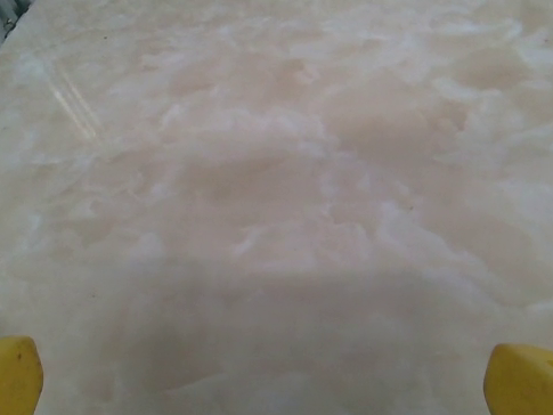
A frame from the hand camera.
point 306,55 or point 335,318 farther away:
Point 306,55.
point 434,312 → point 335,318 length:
0.04m.
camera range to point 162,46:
0.31m.
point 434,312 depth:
0.17m.
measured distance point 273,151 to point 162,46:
0.14m.
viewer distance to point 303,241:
0.20m.
